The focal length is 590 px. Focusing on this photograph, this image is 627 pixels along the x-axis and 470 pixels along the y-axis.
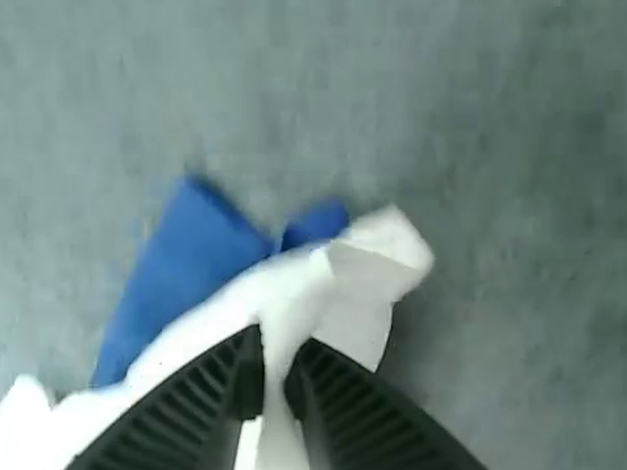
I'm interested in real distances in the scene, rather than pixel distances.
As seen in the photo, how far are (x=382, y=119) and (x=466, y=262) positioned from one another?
75mm

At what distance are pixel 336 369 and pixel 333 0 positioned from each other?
8.51 inches

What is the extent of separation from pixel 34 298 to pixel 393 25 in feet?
0.765

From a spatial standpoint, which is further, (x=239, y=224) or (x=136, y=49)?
(x=136, y=49)

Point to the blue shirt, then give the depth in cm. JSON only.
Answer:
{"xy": [185, 270], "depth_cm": 28.2}

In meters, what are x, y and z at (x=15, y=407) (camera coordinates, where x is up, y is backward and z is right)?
(-0.089, -0.305, -0.153)

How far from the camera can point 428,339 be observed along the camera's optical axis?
0.847 feet

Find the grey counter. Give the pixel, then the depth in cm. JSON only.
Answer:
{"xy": [547, 120], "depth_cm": 25.1}

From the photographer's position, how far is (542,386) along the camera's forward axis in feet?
0.800

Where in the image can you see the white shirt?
[349,279]

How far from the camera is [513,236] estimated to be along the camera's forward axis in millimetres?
251

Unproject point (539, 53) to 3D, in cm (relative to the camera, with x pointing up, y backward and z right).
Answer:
(7.7, -25.3, 9.5)

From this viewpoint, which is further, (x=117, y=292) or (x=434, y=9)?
(x=117, y=292)

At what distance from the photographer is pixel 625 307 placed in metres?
0.237

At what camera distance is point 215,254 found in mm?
282

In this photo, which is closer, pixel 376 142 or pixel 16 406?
pixel 376 142

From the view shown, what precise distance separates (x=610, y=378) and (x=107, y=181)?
254 millimetres

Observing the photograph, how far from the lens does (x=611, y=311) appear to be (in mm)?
238

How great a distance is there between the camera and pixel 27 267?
12.81 inches

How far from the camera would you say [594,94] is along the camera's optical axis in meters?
0.246
